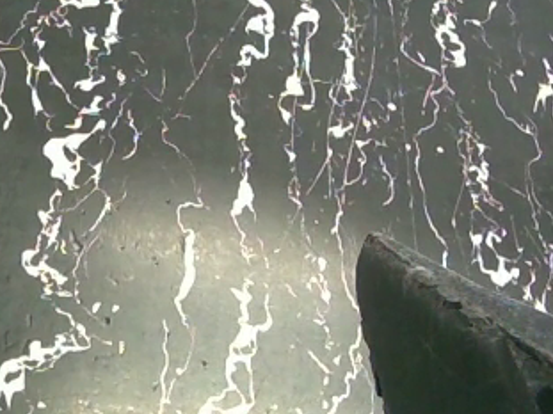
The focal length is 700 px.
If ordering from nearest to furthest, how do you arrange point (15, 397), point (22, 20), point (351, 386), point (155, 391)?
point (15, 397) → point (155, 391) → point (351, 386) → point (22, 20)

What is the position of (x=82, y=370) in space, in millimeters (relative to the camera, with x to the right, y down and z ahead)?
(-112, 95, 397)

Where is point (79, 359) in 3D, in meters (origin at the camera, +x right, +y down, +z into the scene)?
(-0.114, 0.089, 0.398)

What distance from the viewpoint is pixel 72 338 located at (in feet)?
1.318

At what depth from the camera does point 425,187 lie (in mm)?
536

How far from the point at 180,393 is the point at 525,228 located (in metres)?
0.290

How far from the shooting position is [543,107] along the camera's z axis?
612mm

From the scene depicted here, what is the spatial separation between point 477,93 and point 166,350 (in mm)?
340

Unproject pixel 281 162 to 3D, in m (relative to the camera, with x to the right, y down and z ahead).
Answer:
(0.003, -0.032, 0.504)

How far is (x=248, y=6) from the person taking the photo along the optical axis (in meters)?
0.558

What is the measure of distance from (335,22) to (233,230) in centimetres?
21.6

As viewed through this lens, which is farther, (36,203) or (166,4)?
(166,4)

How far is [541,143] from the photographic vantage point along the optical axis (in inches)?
23.36

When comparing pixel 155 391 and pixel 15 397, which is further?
pixel 155 391

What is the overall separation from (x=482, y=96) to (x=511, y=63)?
5.4 cm

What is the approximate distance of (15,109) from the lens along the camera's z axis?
0.450 metres

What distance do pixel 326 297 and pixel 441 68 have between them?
23.7 cm

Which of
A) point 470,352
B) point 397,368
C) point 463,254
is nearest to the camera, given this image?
point 470,352

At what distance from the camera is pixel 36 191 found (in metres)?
0.432

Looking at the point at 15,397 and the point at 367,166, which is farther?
the point at 367,166

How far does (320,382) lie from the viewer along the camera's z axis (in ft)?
1.457

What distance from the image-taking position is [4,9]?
0.481 metres

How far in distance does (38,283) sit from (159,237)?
0.083 metres
